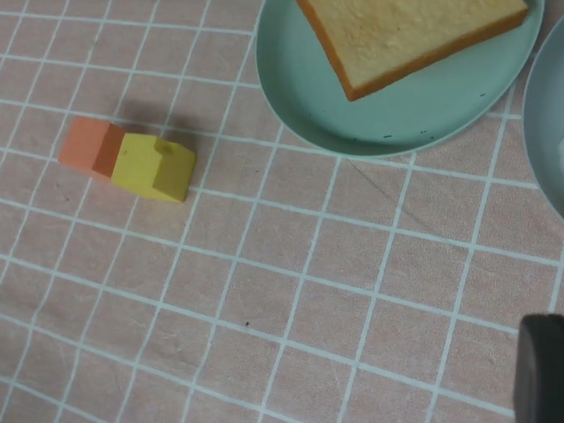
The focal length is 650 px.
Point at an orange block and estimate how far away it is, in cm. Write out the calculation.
Location: (89, 152)
Edge pixels: (83, 172), (100, 120)
Size in pixels = √((100 − 83)² + (172 − 120)²) = 55 px
Physical size ≈ 3.8 cm
Depth = focal length × physical size ÷ size in pixels = 650 × 3.8 ÷ 55 = 44.9 cm
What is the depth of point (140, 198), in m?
0.461
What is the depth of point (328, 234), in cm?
39.8
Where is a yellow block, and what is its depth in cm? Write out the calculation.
Location: (153, 170)
Edge pixels: (118, 157), (190, 178)
Size in pixels = √((190 − 118)² + (178 − 157)²) = 75 px
Physical size ≈ 4.8 cm
Depth = focal length × physical size ÷ size in pixels = 650 × 4.8 ÷ 75 = 41.6 cm
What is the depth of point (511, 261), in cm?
35.2
